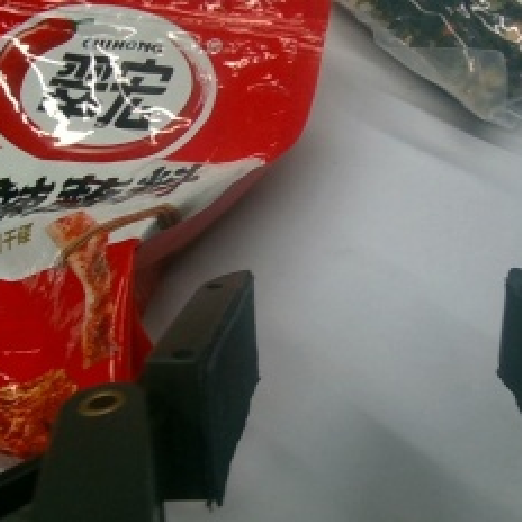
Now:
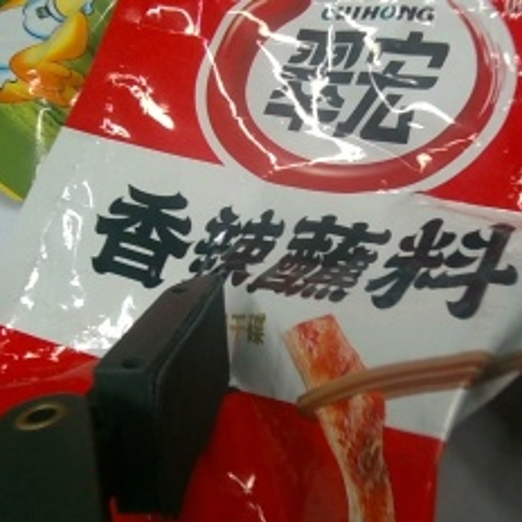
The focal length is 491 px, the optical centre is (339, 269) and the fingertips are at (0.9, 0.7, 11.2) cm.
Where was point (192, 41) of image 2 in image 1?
out of view
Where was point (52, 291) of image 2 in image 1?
out of view
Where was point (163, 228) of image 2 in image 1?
out of view
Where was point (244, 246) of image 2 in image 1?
[21, 201]
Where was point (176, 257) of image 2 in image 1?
out of view
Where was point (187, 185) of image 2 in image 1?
out of view
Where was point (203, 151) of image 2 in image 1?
out of view
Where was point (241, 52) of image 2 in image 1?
[15, 67]
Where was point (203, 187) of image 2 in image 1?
out of view
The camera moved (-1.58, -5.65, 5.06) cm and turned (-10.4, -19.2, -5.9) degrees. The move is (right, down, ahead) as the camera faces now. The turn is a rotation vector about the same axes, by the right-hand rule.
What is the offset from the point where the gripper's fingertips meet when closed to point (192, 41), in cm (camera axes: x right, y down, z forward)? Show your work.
In image 1: out of view, so can't triangulate
Depth by eye ≈ 13.8 cm
Right of the camera = (x - centre x) · depth / focal length = (192 - 339) · 13.8 / 491 = -4.1 cm
Down from the camera = (y - centre y) · depth / focal length = (41 - 269) · 13.8 / 491 = -6.4 cm
From the fingertips = (right, down, depth) - fingertips = (-4.1, -6.4, 13.8) - (0.9, 0.7, 11.2) = (-5.0, -7.1, 2.6) cm
Would the fingertips close on that exact spot? no
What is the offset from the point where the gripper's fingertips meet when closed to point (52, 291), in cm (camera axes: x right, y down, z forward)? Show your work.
In image 1: out of view, so can't triangulate
Depth by eye ≈ 11.3 cm
Right of the camera = (x - centre x) · depth / focal length = (52 - 339) · 11.3 / 491 = -6.6 cm
Down from the camera = (y - centre y) · depth / focal length = (291 - 269) · 11.3 / 491 = 0.5 cm
From the fingertips = (right, down, depth) - fingertips = (-6.6, 0.5, 11.3) - (0.9, 0.7, 11.2) = (-7.5, -0.2, 0.1) cm
Would the fingertips close on that exact spot? no
